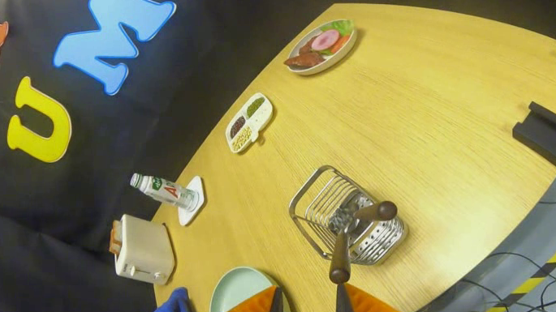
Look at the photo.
1. What is the distance between the pale-green plate at (237, 288) and the light wood-grain worktop at (432, 118), measured point to point? (Unit: mm) A rough figure will do. Tell me briefly.
Best guess: 432 mm.
2. What is the distance between pixel (390, 17) and pixel (148, 36), measured point to point? (Unit: mm) A rough figure will do. Tell me briefly.
Best guess: 589 mm.
3. What is the distance between pixel (273, 223) and pixel (457, 189), measured point to point? (Unit: mm) A rough figure will do. Tell me briefly.
Best guess: 286 mm.
4. What is the distance between pixel (399, 30) and pixel (188, 85), measured point to point? (Unit: mm) A rough figure will do. Tell me briefly.
Best guess: 554 mm.
5. How far does the camera sit from the light wood-grain worktop at (432, 118)? (Unit: mm) A rough figure will do. Answer in a sentence.
It's 306 mm away.
